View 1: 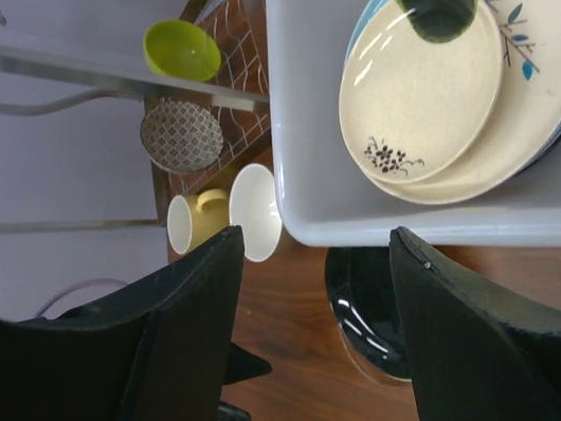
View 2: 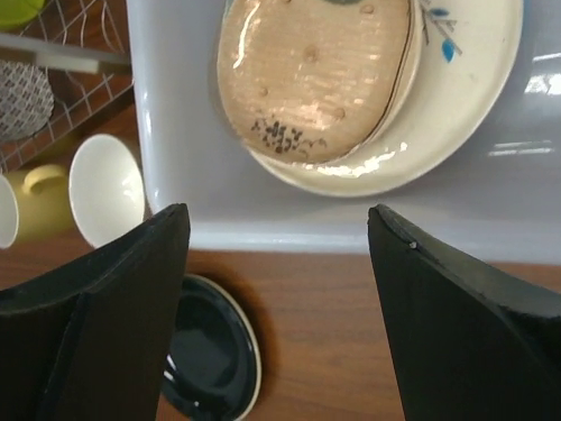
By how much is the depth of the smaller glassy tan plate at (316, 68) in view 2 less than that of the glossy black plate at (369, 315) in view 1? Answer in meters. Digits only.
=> 0.127
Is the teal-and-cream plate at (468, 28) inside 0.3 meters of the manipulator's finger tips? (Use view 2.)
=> yes
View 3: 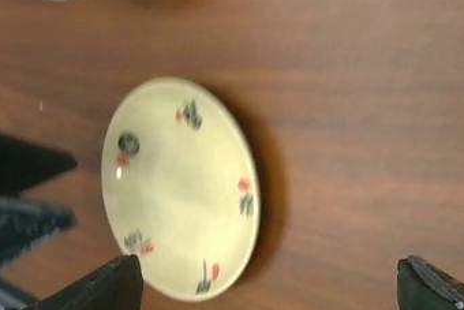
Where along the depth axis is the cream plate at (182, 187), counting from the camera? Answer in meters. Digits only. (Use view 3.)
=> 0.385
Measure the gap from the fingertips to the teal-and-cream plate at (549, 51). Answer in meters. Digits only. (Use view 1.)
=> 0.204
